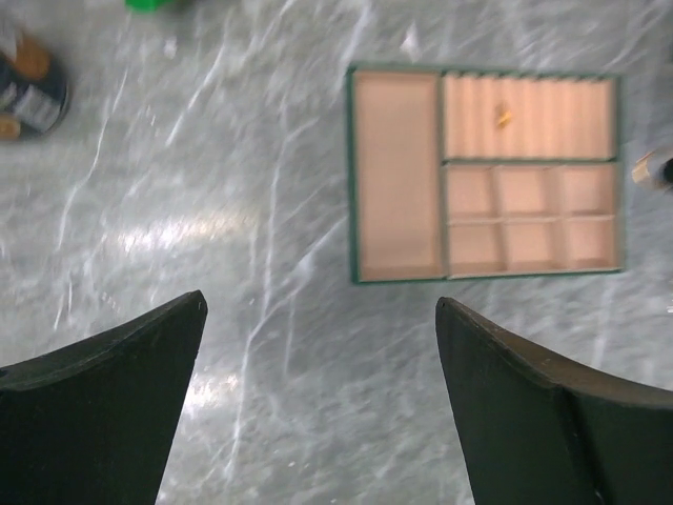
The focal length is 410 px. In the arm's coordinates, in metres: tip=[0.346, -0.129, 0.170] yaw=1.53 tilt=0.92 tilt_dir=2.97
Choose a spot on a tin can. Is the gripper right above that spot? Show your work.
Tin can: pixel (34, 83)
Where the gripper would land: (292, 285)
Gap right in the image: about -0.155 m
Gap up in the image: about 0.119 m
Image right, in the arm's axes = (cos(yaw), sin(yaw)) = (cos(1.53), sin(1.53)) = (0.041, 0.999)
Image up, in the arm's axes = (-sin(yaw), cos(yaw)) = (-0.999, 0.041)
Move = gap right * image right + gap up * image up = -0.155 * (0.041, 0.999) + 0.119 * (-0.999, 0.041) = (-0.125, -0.150) m
Target = tip + move = (0.346, -0.129) + (-0.125, -0.150) = (0.221, -0.279) m
Length of the move = sqrt((-0.125)^2 + (-0.150)^2) = 0.195 m
Lined up (within 0.02 m)? 0.195 >= 0.02, so no
